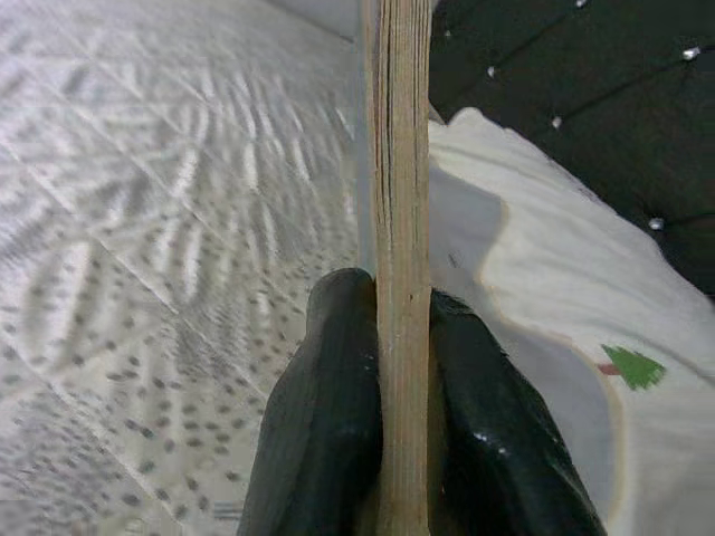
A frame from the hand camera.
> How far away does the surface at (264, 104) sit from the point where this was shot, in cm? Just the number.
71.4
> The surface at (225, 489) — depth, in cm? Just the number.
27.6
> Is the surface at (408, 36) less than 20 cm from the camera? True or false?
True.
> camera to the surface at (546, 101) distance pls
Give it in cm. Just the number.
85.4
> Depth to the surface at (104, 95), please. Give it in cm. Just the number.
52.4
> What's the range from the camera to the surface at (223, 198), in cm? Just the number.
48.9
